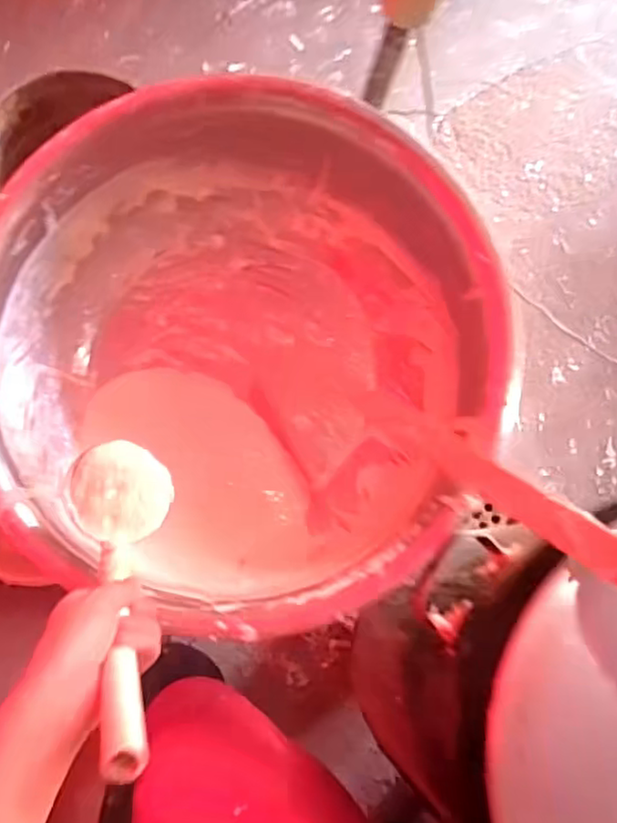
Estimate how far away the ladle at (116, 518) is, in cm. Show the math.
Edges: (122, 440), (120, 783)
Actual size ≈ 24.3 cm
Size in the image = √((122 - 120)² + (783 - 440)²) = 343 px
Focal length ≈ 650 px
Distance from the camera = focal length · actual size / size in the image = 650 · 24.3 / 343 = 46.0 cm
